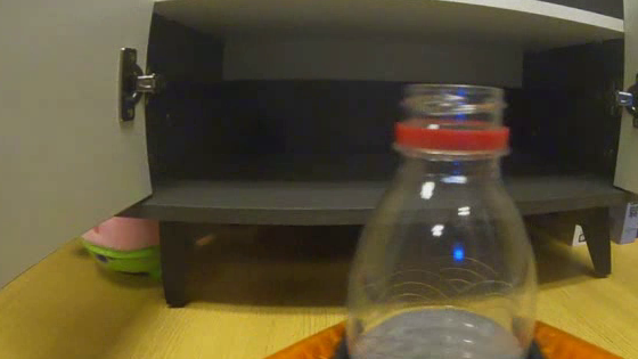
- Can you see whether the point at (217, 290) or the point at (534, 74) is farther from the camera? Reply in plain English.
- That would be the point at (534, 74).
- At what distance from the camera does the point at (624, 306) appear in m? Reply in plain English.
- Looks like 0.264 m.
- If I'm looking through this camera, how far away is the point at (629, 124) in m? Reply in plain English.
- I'd say 0.256 m.
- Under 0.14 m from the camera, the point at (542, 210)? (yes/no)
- no
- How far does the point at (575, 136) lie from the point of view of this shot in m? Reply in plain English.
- Approximately 0.356 m.
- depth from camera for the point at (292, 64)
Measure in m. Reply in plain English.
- It's about 0.511 m away.
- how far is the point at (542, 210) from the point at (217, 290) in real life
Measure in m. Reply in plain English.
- The distance is about 0.347 m.
